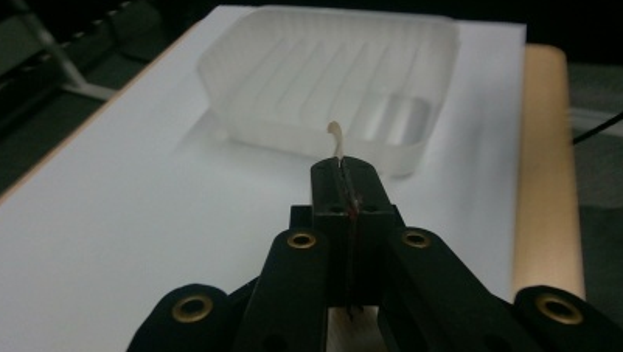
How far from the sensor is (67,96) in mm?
1628

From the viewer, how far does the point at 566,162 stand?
1.114 ft

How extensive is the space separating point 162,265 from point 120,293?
0.039m

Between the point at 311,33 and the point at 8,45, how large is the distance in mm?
1723

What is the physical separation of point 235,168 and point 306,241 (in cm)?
29.8

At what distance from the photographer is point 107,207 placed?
13.65 inches

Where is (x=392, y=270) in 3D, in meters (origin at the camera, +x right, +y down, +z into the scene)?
(0.017, 0.020, 0.072)

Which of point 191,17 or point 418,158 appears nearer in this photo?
point 418,158

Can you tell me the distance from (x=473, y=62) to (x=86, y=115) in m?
1.656

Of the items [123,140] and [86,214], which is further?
[123,140]

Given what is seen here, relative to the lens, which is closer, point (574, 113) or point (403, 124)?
point (403, 124)

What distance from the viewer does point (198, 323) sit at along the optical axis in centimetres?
5.4

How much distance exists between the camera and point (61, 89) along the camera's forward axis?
1671 mm

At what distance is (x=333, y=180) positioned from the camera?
0.096 meters

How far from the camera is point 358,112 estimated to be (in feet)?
1.271

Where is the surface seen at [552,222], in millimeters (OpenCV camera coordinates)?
(215, 42, 301)

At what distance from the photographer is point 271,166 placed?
35.5 centimetres

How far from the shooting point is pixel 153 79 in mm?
489

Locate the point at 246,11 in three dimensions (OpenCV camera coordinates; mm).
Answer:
(-115, -290, 591)

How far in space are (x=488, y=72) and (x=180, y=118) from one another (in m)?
0.385

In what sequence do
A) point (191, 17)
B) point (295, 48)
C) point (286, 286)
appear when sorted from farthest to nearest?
point (191, 17) > point (295, 48) > point (286, 286)

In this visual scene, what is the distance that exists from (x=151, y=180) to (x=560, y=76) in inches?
19.83

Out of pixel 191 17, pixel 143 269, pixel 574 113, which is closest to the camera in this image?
pixel 143 269
